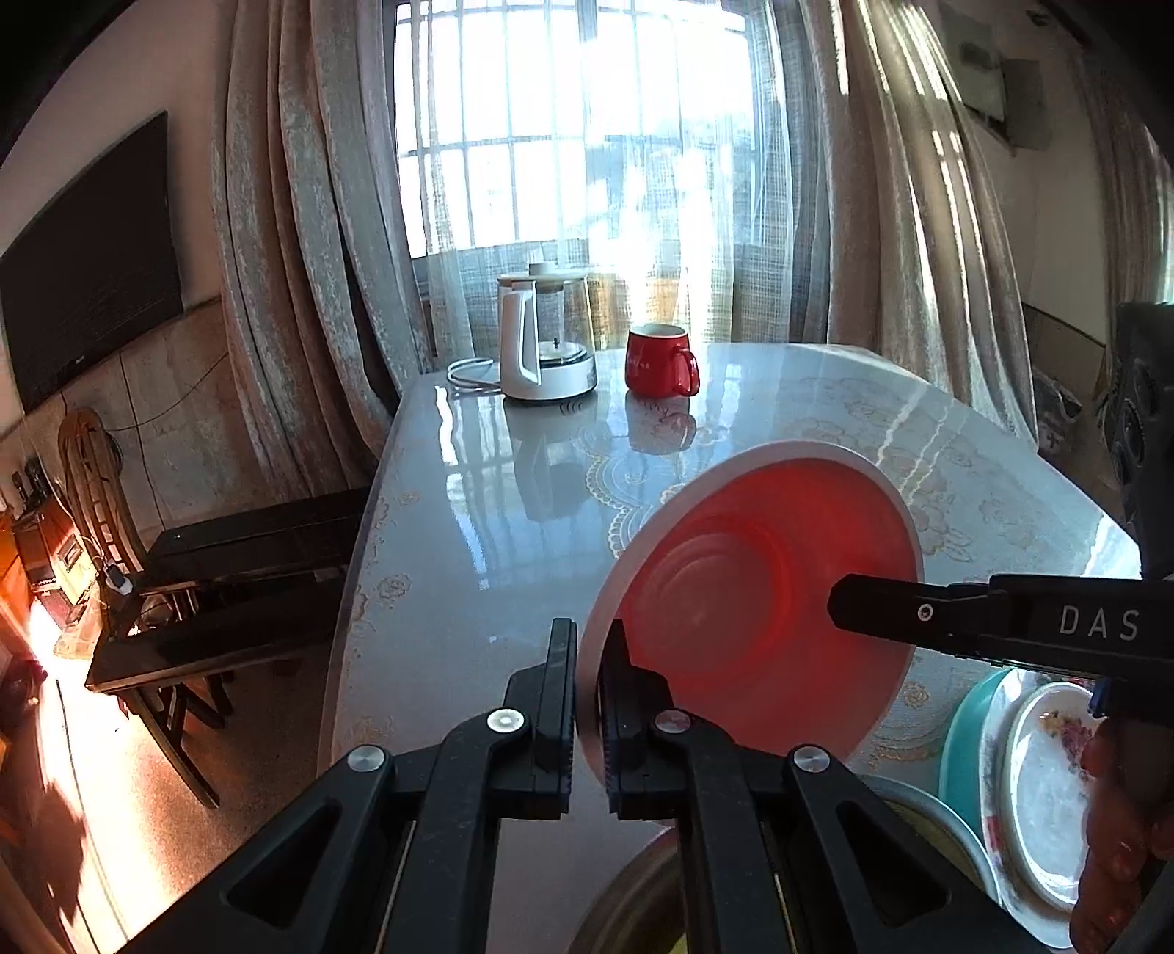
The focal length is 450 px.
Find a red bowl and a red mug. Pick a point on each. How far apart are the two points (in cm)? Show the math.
Red bowl: at (764, 610), depth: about 15.0 cm
Red mug: at (657, 360), depth: about 54.3 cm
Difference in the image plane: about 22.8 cm
Depth difference = 54.3 - 15.0 = 39.3 cm
Straight-line distance = sqrt(difference in the image plane^2 + depth difference^2) = sqrt(22.8^2 + 39.3^2) = 45.4 cm
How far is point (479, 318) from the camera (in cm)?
90.7
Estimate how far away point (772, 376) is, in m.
0.659
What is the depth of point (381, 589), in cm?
31.5
